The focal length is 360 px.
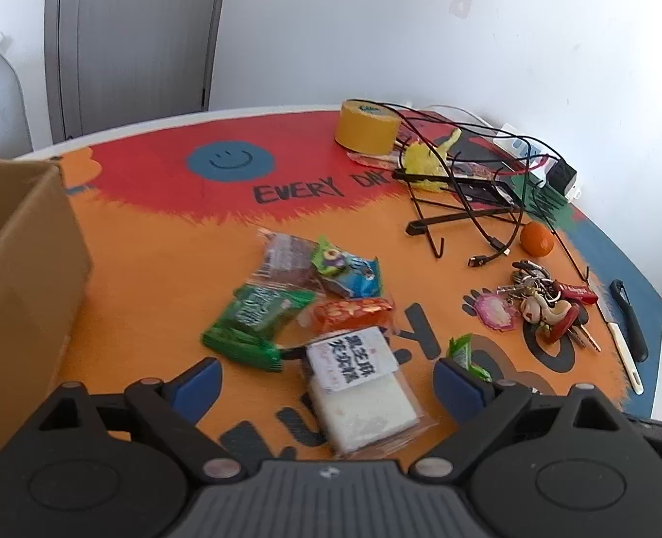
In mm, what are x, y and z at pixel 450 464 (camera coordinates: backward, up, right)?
(-60, -38, 24)

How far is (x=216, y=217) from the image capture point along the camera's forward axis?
0.295 m

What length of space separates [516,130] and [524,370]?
53.5 cm

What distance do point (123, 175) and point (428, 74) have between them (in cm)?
72.8

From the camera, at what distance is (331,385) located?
177 millimetres

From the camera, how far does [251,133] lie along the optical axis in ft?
1.387

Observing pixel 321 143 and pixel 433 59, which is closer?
pixel 321 143

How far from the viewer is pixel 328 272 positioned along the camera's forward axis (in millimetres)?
240

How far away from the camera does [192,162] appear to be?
35.0 centimetres

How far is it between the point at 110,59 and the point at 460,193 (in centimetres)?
172.5

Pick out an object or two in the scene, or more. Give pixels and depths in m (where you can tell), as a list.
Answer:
- cardboard box (3,291)
- orange packet (350,316): 0.219 m
- blue-green packet (347,270): 0.249 m
- clear reddish packet (284,254)
- white rice-cake packet (362,389): 0.184 m
- tangerine (536,238): 0.365 m

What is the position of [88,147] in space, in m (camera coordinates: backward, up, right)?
(-0.336, 0.144, -0.283)

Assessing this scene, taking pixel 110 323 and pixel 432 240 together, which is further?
pixel 432 240

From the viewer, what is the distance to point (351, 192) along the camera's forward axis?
373 mm

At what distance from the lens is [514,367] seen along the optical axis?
0.834 feet

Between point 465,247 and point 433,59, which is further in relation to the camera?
point 433,59

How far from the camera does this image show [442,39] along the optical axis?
687 mm

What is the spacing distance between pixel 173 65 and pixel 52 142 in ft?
2.415
